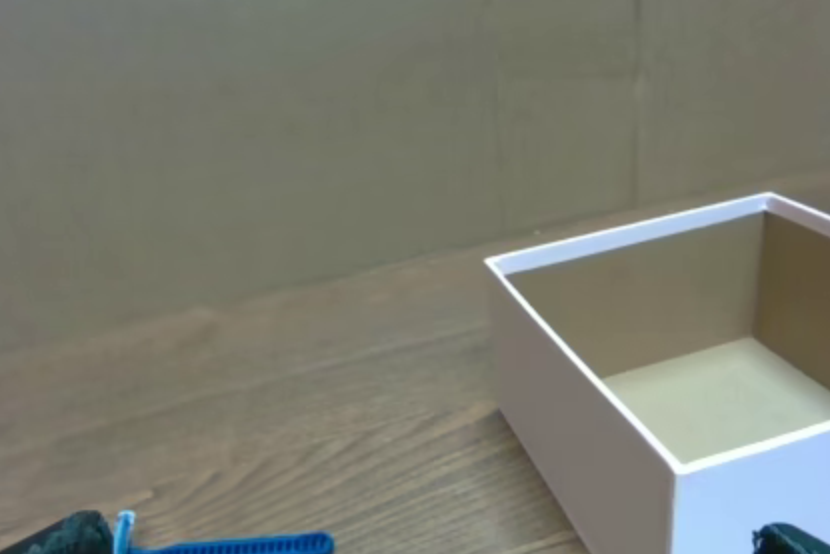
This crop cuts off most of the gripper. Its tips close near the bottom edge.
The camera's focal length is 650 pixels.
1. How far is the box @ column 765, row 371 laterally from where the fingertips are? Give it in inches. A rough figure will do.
right: 8 in
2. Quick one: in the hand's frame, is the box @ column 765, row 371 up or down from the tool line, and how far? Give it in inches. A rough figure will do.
down: 5 in
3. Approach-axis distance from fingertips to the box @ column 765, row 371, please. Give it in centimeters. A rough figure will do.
28 cm
